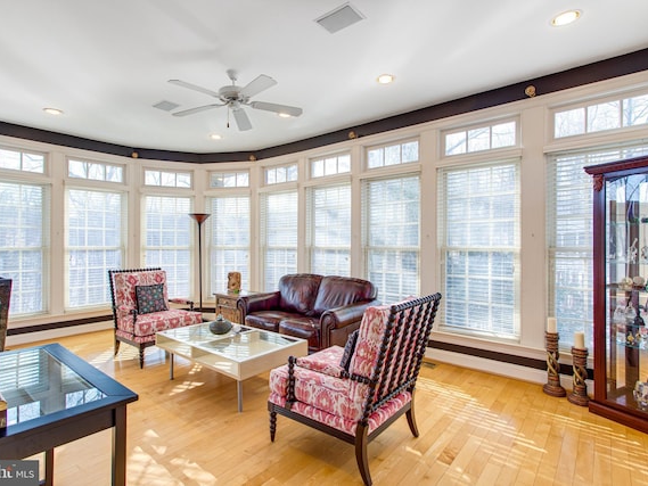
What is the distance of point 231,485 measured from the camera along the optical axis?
196 centimetres

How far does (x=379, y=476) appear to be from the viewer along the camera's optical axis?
2.03 meters

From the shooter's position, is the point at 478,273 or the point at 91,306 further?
the point at 91,306

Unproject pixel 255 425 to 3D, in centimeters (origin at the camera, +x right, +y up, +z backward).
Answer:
(-51, -137, -262)

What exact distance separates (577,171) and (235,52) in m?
3.22

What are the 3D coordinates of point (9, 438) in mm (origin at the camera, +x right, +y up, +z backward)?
(-974, -607, -1080)

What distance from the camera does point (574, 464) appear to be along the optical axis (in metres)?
2.15

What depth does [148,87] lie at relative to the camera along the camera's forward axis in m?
3.48

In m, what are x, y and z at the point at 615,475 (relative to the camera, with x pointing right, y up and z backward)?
(1.73, -1.37, -2.05)

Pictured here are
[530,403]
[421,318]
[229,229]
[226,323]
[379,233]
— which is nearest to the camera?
[421,318]

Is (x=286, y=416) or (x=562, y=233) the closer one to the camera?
(x=286, y=416)

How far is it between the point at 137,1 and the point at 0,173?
3.77 meters

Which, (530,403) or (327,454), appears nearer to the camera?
(327,454)

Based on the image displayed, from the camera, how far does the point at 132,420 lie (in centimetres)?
266

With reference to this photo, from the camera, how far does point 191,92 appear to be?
3.61 m

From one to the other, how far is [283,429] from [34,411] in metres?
1.68

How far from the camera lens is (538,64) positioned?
3.09 meters

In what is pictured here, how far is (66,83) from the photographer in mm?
3406

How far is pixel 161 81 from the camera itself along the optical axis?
336 cm

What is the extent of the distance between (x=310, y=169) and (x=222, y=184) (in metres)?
1.81

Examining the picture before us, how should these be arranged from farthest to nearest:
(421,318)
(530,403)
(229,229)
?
(229,229)
(530,403)
(421,318)

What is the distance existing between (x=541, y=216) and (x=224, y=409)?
3354 mm

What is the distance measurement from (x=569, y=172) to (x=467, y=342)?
1956 mm
